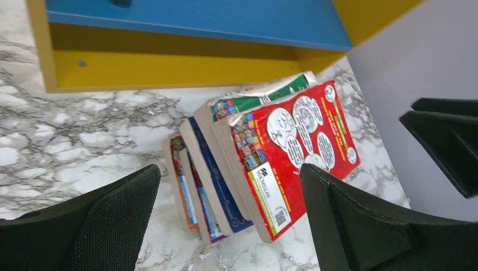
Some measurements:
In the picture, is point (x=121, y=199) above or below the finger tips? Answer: below
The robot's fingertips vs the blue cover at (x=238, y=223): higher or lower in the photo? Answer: higher
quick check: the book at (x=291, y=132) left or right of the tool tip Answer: right
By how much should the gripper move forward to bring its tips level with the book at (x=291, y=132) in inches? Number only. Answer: 4
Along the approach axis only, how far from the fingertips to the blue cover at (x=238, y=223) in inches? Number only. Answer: 1
